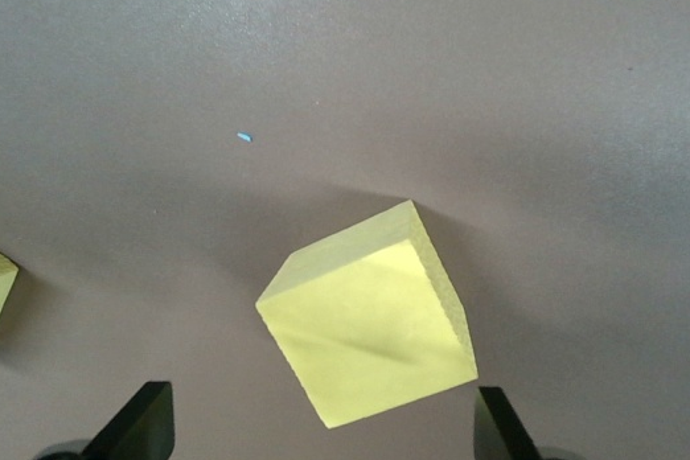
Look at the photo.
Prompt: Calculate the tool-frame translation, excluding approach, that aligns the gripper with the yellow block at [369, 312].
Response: 0.015 m right / 0.026 m up.

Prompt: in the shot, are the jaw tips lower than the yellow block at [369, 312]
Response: Yes.

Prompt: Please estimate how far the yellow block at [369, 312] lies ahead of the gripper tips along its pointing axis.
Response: About 0.025 m.

